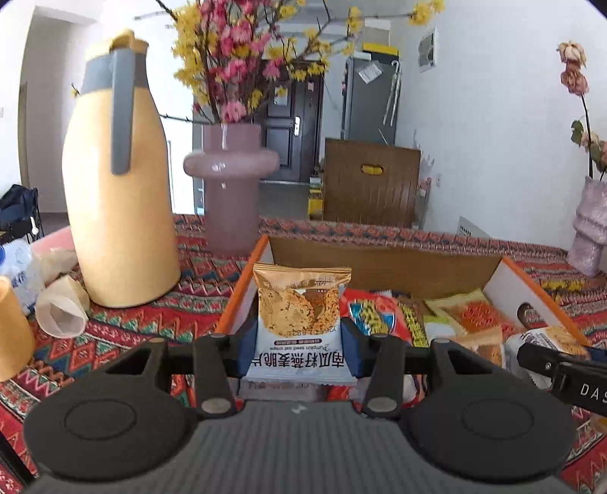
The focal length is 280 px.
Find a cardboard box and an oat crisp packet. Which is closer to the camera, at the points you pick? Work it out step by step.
Cardboard box: at (426, 275), depth ≈ 33.5 cm
Oat crisp packet: at (298, 347), depth ≈ 12.5 cm
Comparison: 12.5 < 33.5
Answer: oat crisp packet
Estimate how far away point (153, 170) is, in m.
0.26
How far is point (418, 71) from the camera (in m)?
1.92
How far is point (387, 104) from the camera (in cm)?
255.6
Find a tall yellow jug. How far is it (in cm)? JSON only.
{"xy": [114, 148], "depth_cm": 20.1}
